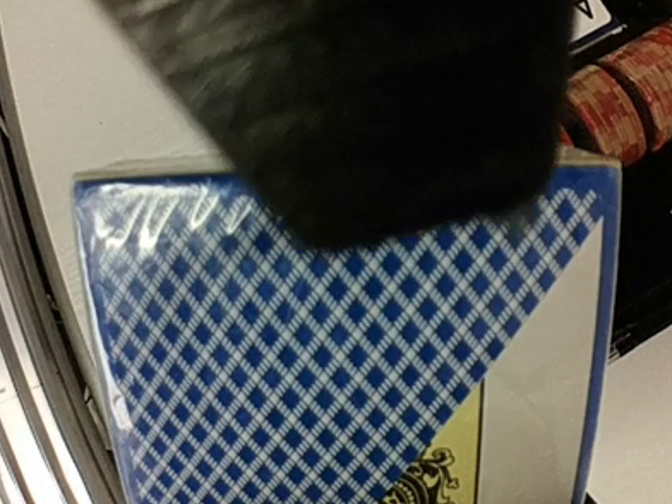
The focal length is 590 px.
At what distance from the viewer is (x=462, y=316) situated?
0.07 meters

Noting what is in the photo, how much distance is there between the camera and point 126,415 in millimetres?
69

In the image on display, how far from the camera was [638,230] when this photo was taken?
0.20 meters

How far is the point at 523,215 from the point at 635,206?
170mm

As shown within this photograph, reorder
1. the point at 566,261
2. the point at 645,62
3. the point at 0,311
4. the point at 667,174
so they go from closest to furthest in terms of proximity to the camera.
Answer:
the point at 566,261, the point at 645,62, the point at 667,174, the point at 0,311

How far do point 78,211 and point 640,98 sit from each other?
0.593 feet

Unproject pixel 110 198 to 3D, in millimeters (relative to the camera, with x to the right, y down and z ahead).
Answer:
(-26, -6, 64)

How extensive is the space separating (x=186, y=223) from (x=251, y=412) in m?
0.02

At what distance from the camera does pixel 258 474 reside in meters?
0.07

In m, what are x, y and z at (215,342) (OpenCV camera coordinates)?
(-0.014, 0.010, 0.067)

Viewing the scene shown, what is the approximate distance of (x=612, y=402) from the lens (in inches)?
8.63

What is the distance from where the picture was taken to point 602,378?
6.7 centimetres

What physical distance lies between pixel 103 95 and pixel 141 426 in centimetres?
24.5

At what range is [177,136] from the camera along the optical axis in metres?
0.26

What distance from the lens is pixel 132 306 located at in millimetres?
66

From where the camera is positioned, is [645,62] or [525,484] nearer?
[525,484]

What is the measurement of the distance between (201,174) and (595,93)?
16.3 cm

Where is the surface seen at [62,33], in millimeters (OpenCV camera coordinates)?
(-149, -116, 281)

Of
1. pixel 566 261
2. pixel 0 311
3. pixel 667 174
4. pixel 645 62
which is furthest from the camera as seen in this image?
pixel 0 311

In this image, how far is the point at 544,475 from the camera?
6.8 centimetres

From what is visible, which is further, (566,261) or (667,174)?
(667,174)

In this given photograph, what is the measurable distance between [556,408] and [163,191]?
0.05 metres

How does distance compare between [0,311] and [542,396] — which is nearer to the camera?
[542,396]
